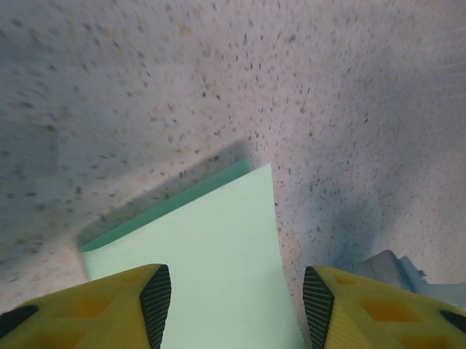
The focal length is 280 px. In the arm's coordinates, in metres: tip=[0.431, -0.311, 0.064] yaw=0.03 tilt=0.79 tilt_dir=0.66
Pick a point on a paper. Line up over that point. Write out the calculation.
Paper: at (211, 254)
Spot straight below the gripper: (169, 243)
Gap right in the picture ≈ 0.024 m
Gap up in the picture ≈ -0.010 m
Picture right, in the arm's axes = (cos(yaw), sin(yaw)) = (cos(0.03), sin(0.03)) = (1.000, 0.030)
Picture up, in the arm's axes = (-sin(yaw), cos(yaw)) = (-0.030, 1.000)
Move = gap right × picture right + gap up × picture up = 0.024 × (1.000, 0.030) + (-0.010) × (-0.030, 1.000) = (0.024, -0.009) m
Target = tip + move = (0.431, -0.311) + (0.024, -0.009) = (0.455, -0.320) m
Length of the move = √(0.024² + (-0.009)²) = 0.026 m
Lined up to begin with (within 0.02 m)? 0.026 ≥ 0.02, so no
